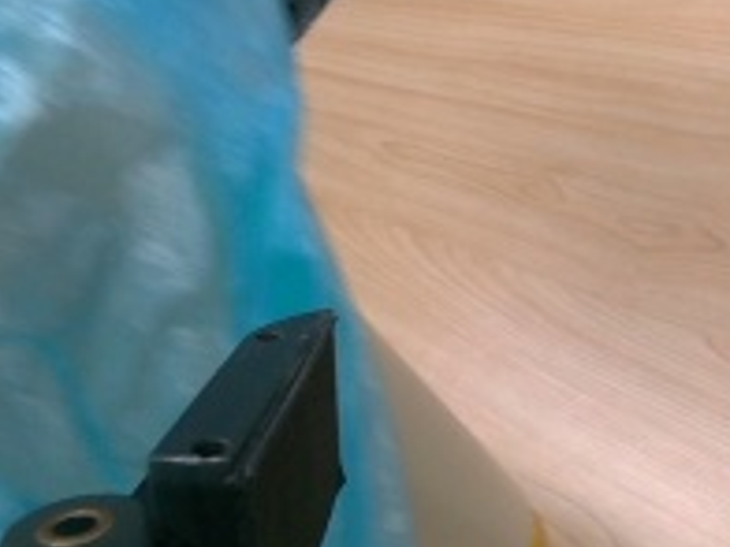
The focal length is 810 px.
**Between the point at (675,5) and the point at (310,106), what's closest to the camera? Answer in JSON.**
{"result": "point at (675,5)"}

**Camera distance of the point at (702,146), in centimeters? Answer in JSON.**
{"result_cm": 41.5}

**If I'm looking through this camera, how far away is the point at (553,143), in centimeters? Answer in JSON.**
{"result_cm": 47.4}

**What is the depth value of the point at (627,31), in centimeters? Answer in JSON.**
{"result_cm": 49.1}

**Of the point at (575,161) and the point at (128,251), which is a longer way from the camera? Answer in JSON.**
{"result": "point at (575,161)"}

